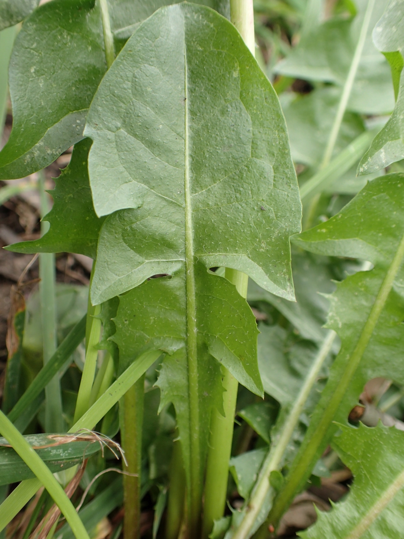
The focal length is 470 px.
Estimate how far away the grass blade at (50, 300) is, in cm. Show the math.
Edge pixels: (42, 171), (55, 432)
Real size ≈ 11.1 cm
Size in pixels = √((55 − 42)² + (432 − 171)²) = 261 px
Depth = focal length × real size / size in pixels = 470 × 11.1 / 261 = 20.0 cm
